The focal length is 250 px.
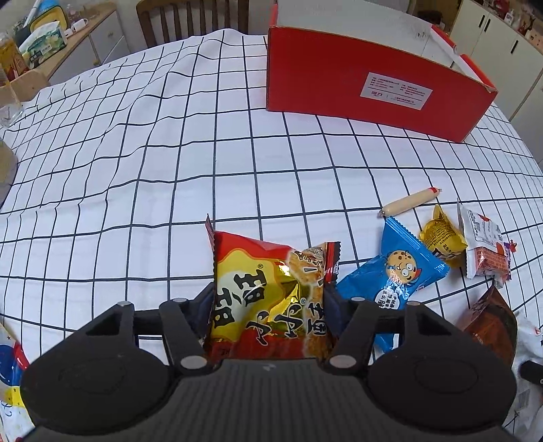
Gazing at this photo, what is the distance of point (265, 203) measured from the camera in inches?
8.74

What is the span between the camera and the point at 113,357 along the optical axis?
0.054m

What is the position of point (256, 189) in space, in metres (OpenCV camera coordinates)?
(-0.011, -0.033, 0.228)

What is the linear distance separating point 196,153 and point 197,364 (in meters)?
0.224

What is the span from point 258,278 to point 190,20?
1.103 m

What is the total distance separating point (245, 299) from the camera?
12.1 cm

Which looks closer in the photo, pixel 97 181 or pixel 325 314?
pixel 325 314

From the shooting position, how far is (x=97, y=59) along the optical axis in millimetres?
545

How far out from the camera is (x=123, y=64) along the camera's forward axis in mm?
337

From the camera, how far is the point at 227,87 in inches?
11.62

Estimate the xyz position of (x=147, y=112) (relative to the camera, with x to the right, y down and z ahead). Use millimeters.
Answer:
(-153, -145, 272)

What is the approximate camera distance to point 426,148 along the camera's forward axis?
264 millimetres

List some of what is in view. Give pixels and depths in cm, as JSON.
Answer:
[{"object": "red box", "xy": [366, 81], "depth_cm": 21.8}, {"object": "red-and-gold packet", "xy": [268, 289], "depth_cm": 12.4}]

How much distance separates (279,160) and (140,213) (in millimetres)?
142

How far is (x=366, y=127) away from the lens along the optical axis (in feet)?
0.888

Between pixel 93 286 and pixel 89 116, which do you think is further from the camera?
pixel 89 116

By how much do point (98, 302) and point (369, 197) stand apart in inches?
10.43

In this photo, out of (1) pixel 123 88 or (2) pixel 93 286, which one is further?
(1) pixel 123 88
